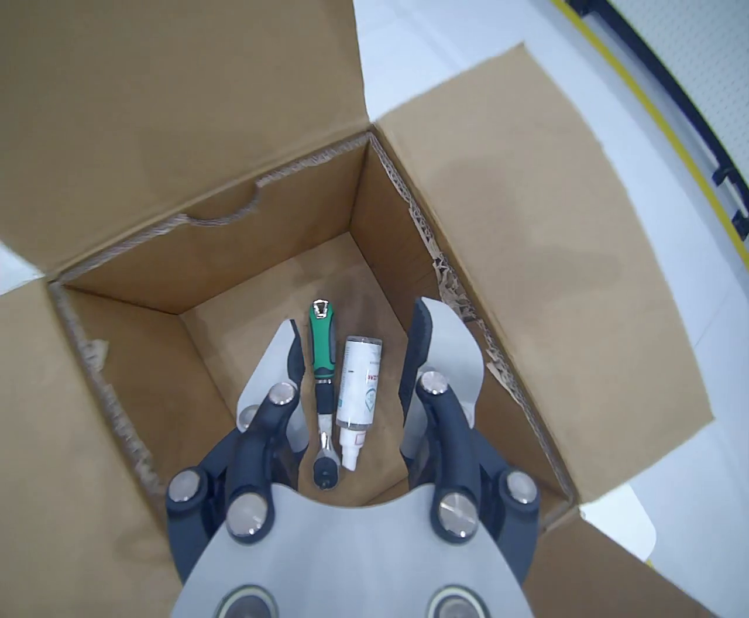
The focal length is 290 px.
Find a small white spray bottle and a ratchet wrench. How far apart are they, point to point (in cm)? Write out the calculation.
Small white spray bottle: pixel (362, 380), depth ≈ 29.1 cm
Ratchet wrench: pixel (322, 357), depth ≈ 30.7 cm
Offset in the image plane ≈ 4.8 cm
Depth offset = 30.7 - 29.1 = 1.6 cm
Total distance = sqrt(offset in the image plane^2 + depth offset^2) = sqrt(4.8^2 + 1.6^2) = 5.1 cm
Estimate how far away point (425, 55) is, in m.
1.193
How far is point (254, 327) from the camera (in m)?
0.322
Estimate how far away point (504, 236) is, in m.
0.195
